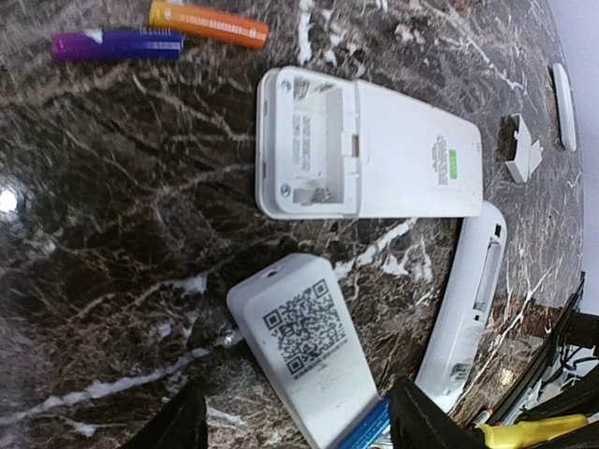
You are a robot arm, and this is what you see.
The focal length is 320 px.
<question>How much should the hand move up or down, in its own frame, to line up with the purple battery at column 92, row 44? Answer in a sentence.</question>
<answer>Seen from the wrist camera, the purple battery at column 92, row 44 sits off the gripper axis vertically, at 10.7 cm up.</answer>
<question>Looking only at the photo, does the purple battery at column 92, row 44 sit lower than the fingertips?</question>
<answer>No.</answer>
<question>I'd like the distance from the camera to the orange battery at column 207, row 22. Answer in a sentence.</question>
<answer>In camera coordinates, the orange battery at column 207, row 22 has a depth of 9.1 cm.</answer>
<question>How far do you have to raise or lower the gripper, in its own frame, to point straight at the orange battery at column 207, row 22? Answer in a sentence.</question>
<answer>The up/down move of the end effector in its own frame that lines it up with the orange battery at column 207, row 22 is 11.3 cm up.</answer>
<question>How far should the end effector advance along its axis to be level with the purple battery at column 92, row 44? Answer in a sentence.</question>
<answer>The remaining forward travel before the fingers are even with the purple battery at column 92, row 44 is 2.6 cm.</answer>
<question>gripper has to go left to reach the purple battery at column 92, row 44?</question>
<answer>Yes</answer>
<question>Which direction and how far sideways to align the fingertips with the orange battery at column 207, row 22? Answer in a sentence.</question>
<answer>The horizontal offset in the image from the tool tip to the orange battery at column 207, row 22 is 3.1 cm left.</answer>
